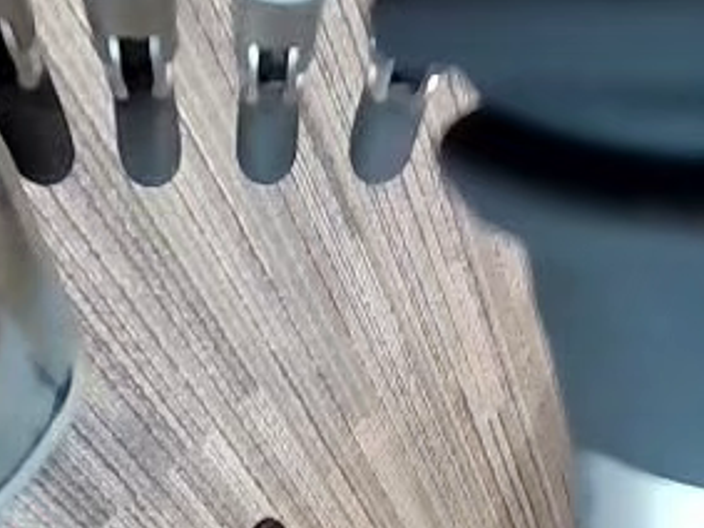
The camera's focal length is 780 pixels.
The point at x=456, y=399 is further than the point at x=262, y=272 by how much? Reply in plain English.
By about 0.170 metres.

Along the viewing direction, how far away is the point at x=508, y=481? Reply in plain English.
Looks like 0.796 metres.

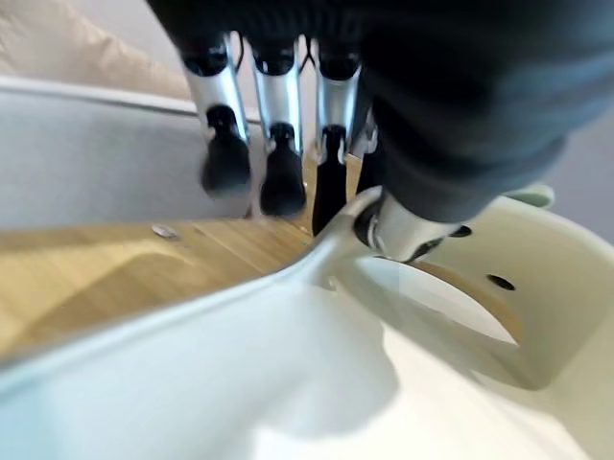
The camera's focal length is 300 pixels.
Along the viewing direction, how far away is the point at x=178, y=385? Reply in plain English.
Looks like 0.113 metres.

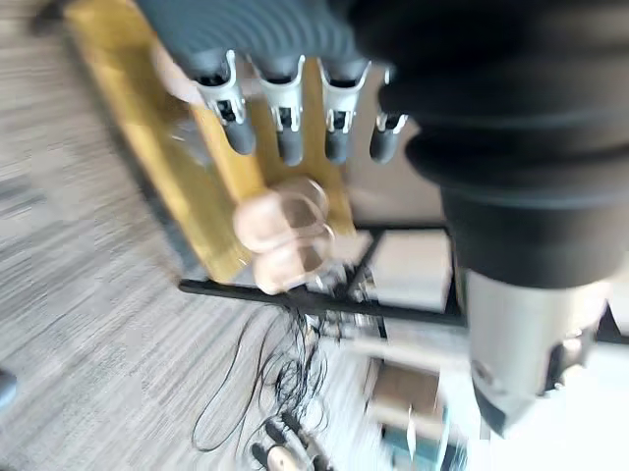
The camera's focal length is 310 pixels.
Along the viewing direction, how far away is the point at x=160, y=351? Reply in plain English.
Looks like 0.728 metres.

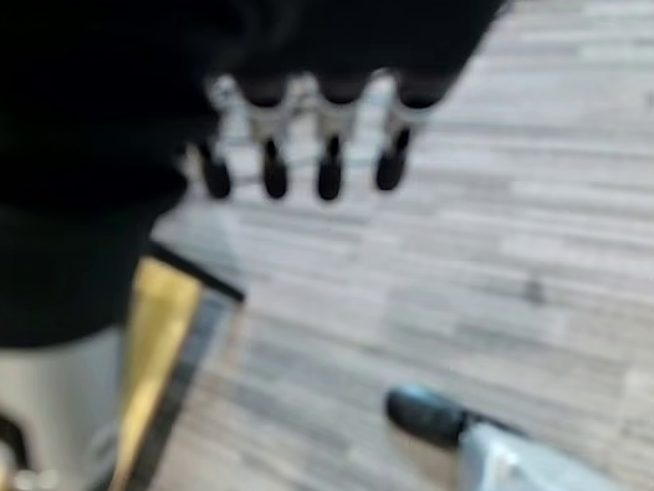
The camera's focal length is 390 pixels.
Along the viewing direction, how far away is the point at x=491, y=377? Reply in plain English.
Looks like 0.564 metres.

